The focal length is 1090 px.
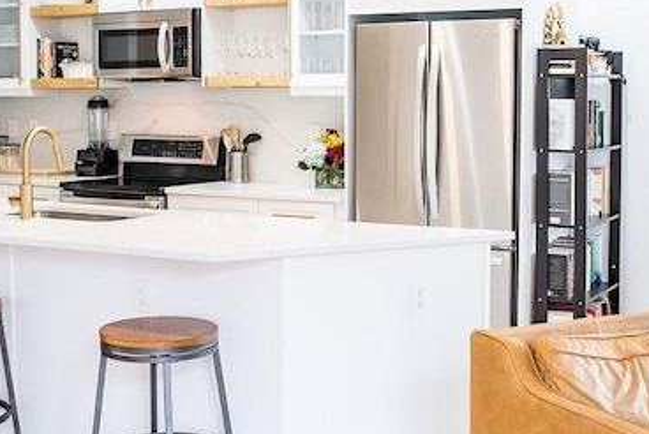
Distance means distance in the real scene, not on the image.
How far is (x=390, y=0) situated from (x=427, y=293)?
1.90m

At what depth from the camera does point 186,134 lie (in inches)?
262

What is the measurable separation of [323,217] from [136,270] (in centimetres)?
179

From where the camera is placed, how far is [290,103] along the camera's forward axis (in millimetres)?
6298

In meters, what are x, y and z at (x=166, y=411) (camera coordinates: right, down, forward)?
(-0.50, 0.61, 3.45)

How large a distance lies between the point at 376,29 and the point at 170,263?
1901 mm

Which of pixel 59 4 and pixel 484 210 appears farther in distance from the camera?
pixel 59 4

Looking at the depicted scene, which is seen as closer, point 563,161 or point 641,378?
point 641,378

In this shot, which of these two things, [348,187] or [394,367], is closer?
[394,367]

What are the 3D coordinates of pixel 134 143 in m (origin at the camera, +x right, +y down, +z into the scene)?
(-1.18, -0.45, 6.76)

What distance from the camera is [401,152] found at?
5.22 meters

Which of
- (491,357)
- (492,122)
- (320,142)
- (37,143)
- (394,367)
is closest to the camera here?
(491,357)

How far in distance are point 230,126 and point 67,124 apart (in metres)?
1.31

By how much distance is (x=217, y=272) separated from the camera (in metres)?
3.80

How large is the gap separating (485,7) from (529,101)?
48 cm

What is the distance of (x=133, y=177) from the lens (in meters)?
6.77

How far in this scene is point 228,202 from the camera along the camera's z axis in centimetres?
587

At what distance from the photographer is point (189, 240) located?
12.3ft

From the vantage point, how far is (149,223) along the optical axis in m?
4.27

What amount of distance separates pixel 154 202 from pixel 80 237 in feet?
7.05

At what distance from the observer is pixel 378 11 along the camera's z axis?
5344 millimetres

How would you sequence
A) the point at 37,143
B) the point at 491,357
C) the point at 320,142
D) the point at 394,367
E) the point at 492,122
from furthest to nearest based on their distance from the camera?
the point at 37,143
the point at 320,142
the point at 492,122
the point at 394,367
the point at 491,357

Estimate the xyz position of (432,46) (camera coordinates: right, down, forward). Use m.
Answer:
(0.51, -0.79, 5.08)
